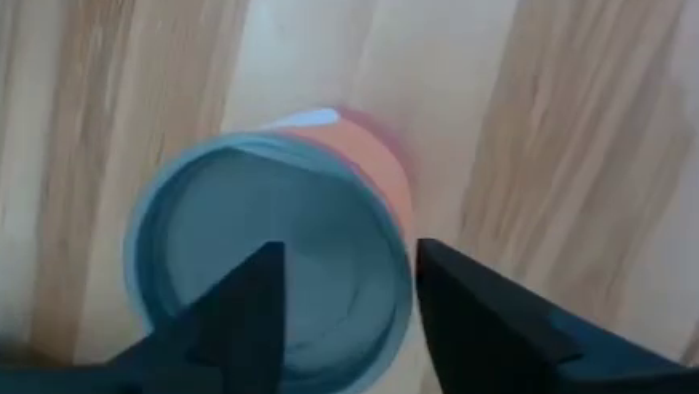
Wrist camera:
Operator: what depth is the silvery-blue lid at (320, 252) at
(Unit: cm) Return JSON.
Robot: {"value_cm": 11.3}
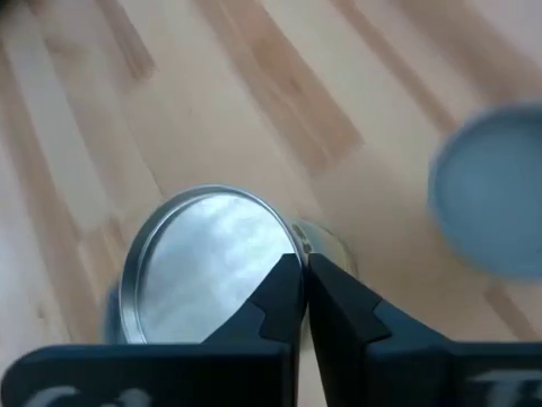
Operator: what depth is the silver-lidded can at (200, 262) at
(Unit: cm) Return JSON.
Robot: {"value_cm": 12.6}
